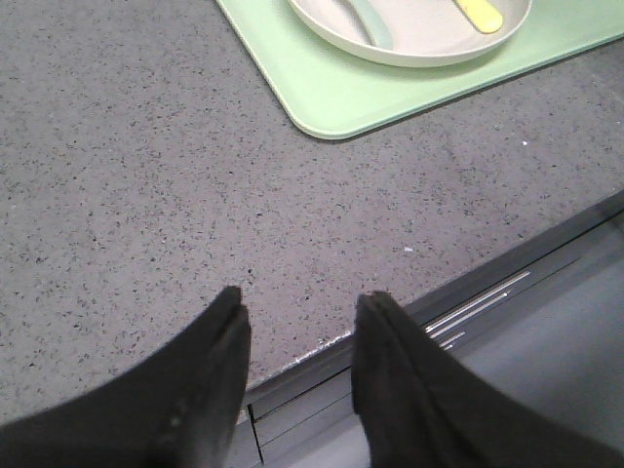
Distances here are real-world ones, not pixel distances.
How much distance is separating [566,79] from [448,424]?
1.368ft

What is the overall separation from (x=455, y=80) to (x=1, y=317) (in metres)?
0.359

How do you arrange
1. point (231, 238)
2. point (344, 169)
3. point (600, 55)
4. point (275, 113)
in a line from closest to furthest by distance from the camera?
point (231, 238) → point (344, 169) → point (275, 113) → point (600, 55)

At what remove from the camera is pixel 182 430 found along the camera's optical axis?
7.0 centimetres

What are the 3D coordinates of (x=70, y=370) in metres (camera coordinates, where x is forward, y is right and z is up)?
(0.260, -0.131, -0.085)

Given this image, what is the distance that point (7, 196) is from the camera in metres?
0.314

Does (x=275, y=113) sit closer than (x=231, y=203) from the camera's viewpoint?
No

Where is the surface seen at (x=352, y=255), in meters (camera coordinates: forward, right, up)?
(0.308, 0.026, -0.028)

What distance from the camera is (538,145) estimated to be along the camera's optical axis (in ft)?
1.205

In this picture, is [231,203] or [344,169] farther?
[344,169]

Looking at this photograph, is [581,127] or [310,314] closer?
[310,314]

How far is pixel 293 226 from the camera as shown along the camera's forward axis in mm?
316

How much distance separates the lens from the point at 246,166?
1.114ft

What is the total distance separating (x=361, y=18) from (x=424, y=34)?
57mm

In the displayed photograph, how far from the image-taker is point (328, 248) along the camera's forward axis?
1.016 ft

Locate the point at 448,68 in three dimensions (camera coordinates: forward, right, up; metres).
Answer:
(0.401, 0.114, 0.120)

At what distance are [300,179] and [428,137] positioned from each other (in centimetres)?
10.6

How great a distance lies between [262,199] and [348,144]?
7.9cm

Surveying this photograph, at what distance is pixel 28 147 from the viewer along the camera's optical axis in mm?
336

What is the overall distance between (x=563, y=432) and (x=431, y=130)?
0.322 m

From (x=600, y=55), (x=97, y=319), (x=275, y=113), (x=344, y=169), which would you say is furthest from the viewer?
(x=600, y=55)

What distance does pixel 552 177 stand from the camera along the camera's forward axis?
35.2 cm

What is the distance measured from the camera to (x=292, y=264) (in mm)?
302
